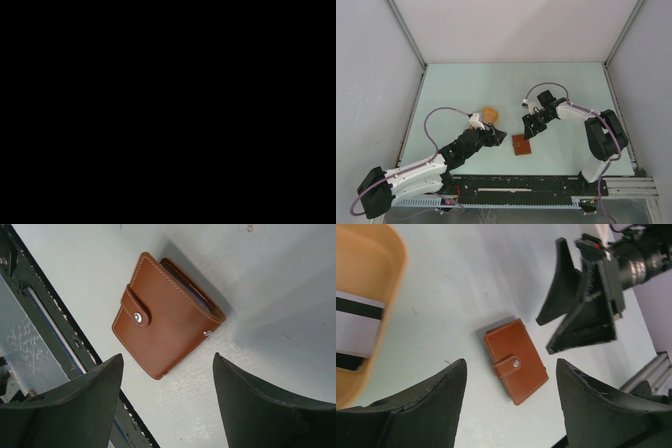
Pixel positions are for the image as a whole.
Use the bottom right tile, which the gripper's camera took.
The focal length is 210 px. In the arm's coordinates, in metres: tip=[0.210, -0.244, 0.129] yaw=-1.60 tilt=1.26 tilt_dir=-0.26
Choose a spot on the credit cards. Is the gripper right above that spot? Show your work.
Credit cards: at (342, 327)
Where the gripper would land: (452, 380)
Offset right in the image ≈ -0.110 m
Offset up in the image ≈ 0.039 m
Image right, in the arm's axes = (cos(yaw), sin(yaw)) = (cos(-1.60), sin(-1.60)) = (-0.029, -1.000)
Image up, in the arm's axes = (-sin(yaw), cos(yaw)) = (1.000, -0.029)
Move = offset right × image right + offset up × image up = -0.110 × (-0.029, -1.000) + 0.039 × (1.000, -0.029) = (0.042, 0.109) m
Target = tip + move = (0.210, -0.244) + (0.042, 0.109) = (0.252, -0.135) m
Distance to move = √(0.042² + 0.109²) = 0.117 m
Lined up (within 0.02 m)? 0.117 ≥ 0.02, so no
